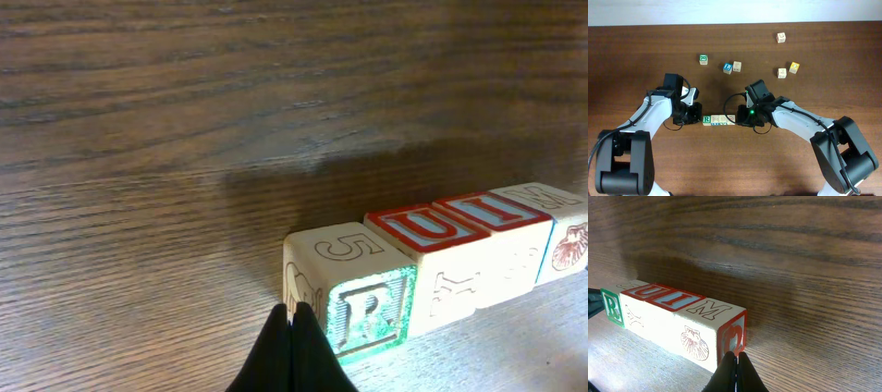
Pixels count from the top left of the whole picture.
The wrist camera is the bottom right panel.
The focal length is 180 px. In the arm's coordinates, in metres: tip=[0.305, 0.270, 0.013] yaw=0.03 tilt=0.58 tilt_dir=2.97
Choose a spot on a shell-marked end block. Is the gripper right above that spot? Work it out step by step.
Shell-marked end block: pixel (698, 341)
Spot straight below the gripper: (754, 340)
Error right in the picture ≈ -0.018 m
Error up in the picture ≈ 0.009 m
Picture right, in the arm's axes = (cos(yaw), sin(yaw)) = (cos(0.03), sin(0.03)) = (1.000, 0.030)
Picture up, in the arm's axes = (-sin(yaw), cos(yaw)) = (-0.030, 1.000)
Move = error right × picture right + error up × picture up = -0.018 × (1.000, 0.030) + 0.009 × (-0.030, 1.000) = (-0.018, 0.008) m
Target = tip + move = (0.305, 0.270) + (-0.018, 0.008) = (0.287, 0.278) m
Distance to move = √((-0.018)² + 0.008²) = 0.01970 m
Lined up (within 0.02 m)? 0.01970 < 0.02, so yes
